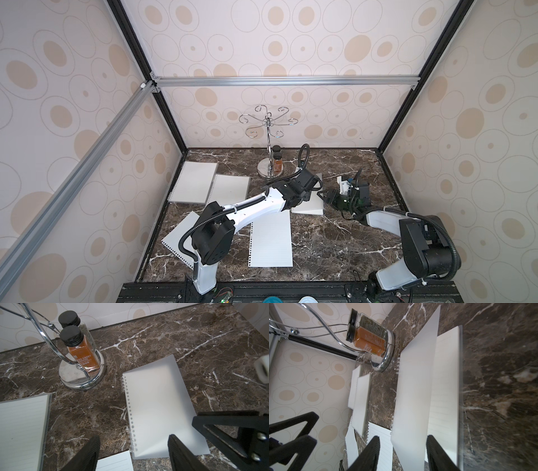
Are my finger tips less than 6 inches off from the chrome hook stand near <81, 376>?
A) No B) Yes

A) No

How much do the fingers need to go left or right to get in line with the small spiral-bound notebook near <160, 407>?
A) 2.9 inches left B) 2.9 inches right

B) 2.9 inches right

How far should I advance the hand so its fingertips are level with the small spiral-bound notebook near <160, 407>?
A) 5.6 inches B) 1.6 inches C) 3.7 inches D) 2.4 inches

A) 5.6 inches

